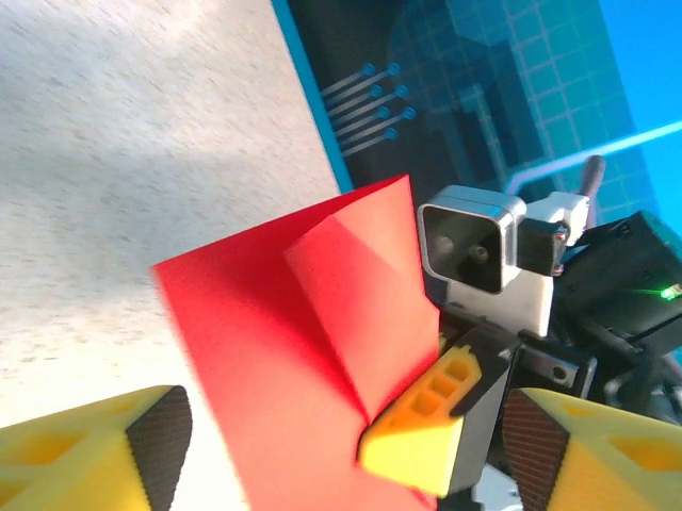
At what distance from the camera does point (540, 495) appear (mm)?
80 millimeters.

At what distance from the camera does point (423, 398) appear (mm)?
164 millimeters.

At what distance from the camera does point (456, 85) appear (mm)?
633 millimeters.

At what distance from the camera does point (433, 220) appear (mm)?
196 millimeters.

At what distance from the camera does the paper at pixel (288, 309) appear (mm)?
122 millimeters.

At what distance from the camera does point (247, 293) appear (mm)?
116 millimeters.

